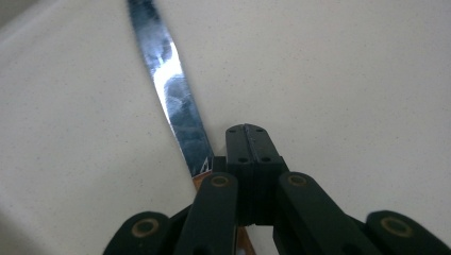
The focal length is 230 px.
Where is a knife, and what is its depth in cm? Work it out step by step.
Location: (173, 96)
Edges: (158, 94), (187, 84)
Span in pixels = √((187 - 158)² + (94 - 84)²) = 31 px
Real span ≈ 1.5 cm
Distance from the camera = focal length · real span / span in pixels = 230 · 1.5 / 31 = 11.1 cm
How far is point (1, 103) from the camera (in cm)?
10.4
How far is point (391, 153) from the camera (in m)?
0.130
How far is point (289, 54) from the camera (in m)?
0.127
